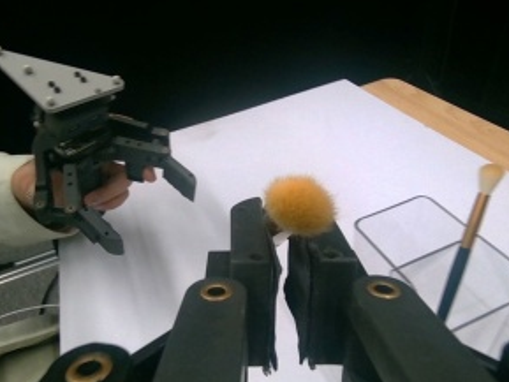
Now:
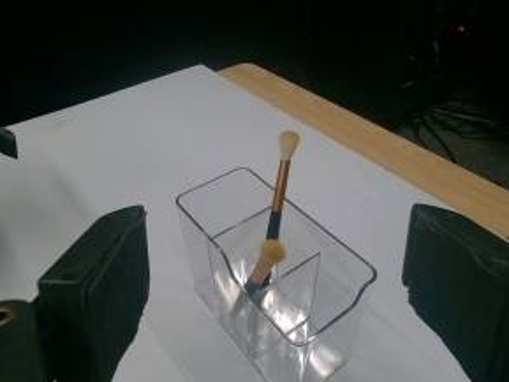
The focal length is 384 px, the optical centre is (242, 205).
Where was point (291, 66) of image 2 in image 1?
[425, 78]
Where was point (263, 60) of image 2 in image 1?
[395, 73]
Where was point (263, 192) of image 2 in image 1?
[449, 225]
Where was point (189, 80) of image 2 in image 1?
[333, 94]
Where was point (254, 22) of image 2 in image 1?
[390, 33]
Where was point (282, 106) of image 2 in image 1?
[434, 125]
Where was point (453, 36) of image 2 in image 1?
out of view
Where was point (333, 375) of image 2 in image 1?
out of view
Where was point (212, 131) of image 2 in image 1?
[359, 148]
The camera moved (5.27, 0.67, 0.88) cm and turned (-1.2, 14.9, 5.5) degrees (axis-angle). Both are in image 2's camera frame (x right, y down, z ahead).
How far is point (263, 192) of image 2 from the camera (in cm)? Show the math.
In image 1: (449, 225)
Lens distortion: small
Without the rotation = (449, 225) rotated by (1.2, -14.9, -5.5) degrees = (334, 202)
Parallax in x = 334 - 263 = 71 px
Pixels from centre = 334 - 242 = 92 px
Depth = (focal length × move right - pixels from centre × move ahead) / parallax = (384 × 5.27 - 92 × 0.88) / 71 = (2023.68 - 80.96) / 71 = 1942.72 / 71 = 27.4 cm
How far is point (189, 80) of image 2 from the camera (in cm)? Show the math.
In image 1: (333, 94)
Lens distortion: small
Without the rotation = (333, 94) rotated by (1.2, -14.9, -5.5) degrees = (221, 85)
Parallax in x = 221 - 189 = 32 px
Pixels from centre = 221 - 242 = -21 px
Depth = (focal length × move right - pixels from centre × move ahead) / parallax = (384 × 5.27 - (-21) × 0.88) / 32 = (2023.68 - (-18.48)) / 32 = 2042.16 / 32 = 63.8 cm
